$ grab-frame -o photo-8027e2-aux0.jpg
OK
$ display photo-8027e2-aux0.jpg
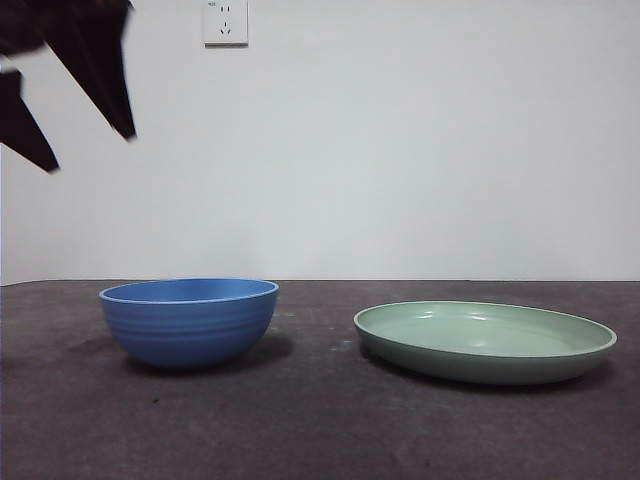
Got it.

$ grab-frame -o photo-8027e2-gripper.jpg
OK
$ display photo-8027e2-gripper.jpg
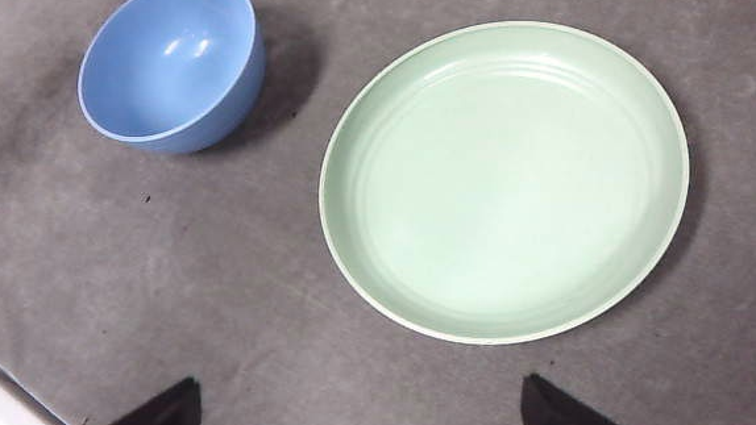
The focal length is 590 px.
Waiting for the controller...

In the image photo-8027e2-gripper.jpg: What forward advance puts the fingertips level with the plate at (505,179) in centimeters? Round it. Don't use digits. Twenty-four centimetres.
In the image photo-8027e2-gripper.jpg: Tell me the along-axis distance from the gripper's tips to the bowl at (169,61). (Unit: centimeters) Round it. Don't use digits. Thirty-eight centimetres.
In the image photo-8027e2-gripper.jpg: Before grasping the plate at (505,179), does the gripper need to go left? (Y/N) N.
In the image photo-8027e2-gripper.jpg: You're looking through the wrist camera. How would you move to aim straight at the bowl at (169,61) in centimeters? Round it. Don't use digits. Left: fifteen centimetres; up: four centimetres.
